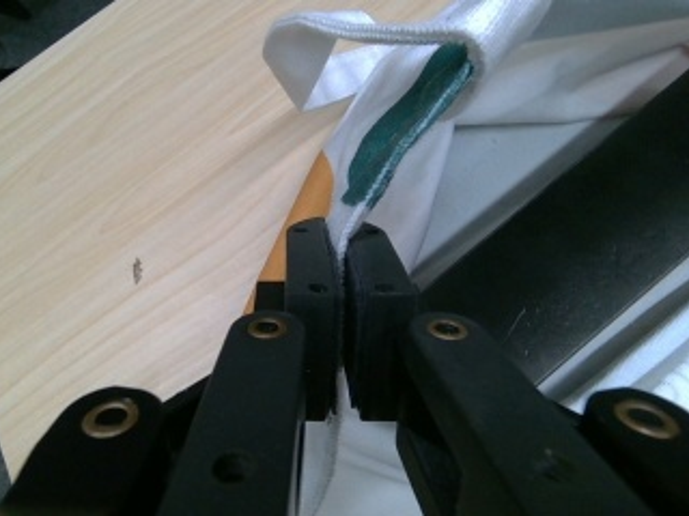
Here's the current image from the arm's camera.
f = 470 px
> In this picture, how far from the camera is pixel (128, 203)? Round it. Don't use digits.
Twenty-eight centimetres
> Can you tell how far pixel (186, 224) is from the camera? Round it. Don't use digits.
Twenty-six centimetres
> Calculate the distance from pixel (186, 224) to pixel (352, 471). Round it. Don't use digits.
Sixteen centimetres
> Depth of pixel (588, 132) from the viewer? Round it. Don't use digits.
Twenty-five centimetres
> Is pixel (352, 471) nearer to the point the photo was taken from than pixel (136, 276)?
Yes
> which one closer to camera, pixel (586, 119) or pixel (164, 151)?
Pixel (586, 119)
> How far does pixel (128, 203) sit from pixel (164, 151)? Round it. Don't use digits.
Four centimetres
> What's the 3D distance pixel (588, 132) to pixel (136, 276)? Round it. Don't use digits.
Twenty-five centimetres
